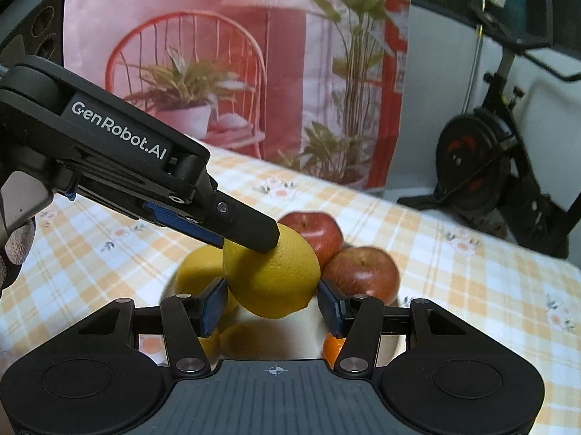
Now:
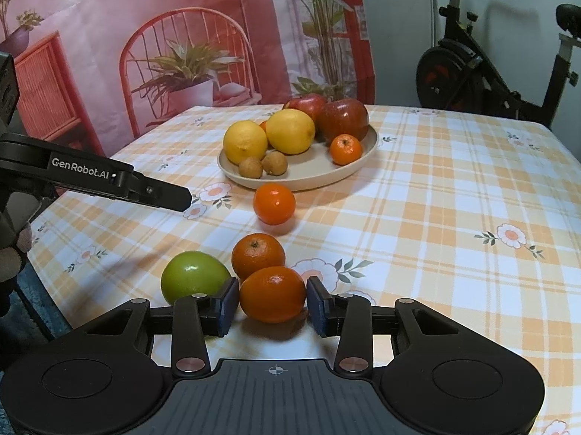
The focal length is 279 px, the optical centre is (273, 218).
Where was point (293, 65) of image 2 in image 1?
[310, 107]
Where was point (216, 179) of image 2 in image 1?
hidden
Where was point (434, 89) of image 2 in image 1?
[455, 159]
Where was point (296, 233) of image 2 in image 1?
out of view
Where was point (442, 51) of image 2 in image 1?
[475, 120]
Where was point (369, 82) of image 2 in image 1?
[390, 142]
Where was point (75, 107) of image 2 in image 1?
hidden
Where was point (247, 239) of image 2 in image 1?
out of view
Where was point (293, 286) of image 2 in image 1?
moved
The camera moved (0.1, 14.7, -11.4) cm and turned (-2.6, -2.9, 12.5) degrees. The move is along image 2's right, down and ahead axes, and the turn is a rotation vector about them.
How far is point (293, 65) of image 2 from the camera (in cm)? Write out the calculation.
Same point in image 1: (310, 107)
Lens distortion: too large to triangulate
Depth by eye ~ 84.5 cm
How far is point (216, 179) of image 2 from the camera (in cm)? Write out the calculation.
Same point in image 1: hidden, so can't triangulate
Depth by eye ~ 34.5 cm
